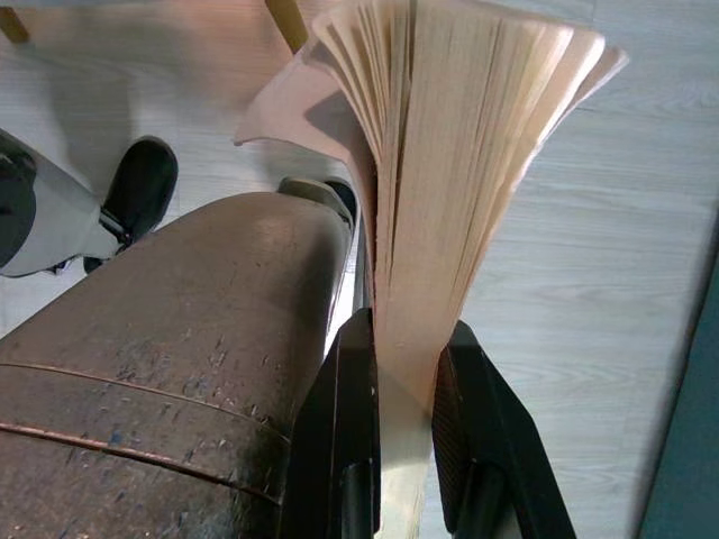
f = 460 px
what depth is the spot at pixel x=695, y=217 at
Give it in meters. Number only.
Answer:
0.644
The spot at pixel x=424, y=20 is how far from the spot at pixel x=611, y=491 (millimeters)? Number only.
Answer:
909
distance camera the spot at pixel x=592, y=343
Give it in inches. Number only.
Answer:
27.0
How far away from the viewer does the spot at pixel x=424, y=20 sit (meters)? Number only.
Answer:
0.071
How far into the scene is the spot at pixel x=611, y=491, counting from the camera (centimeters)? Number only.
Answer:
76.2
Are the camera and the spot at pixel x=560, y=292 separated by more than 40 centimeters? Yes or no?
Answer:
Yes.
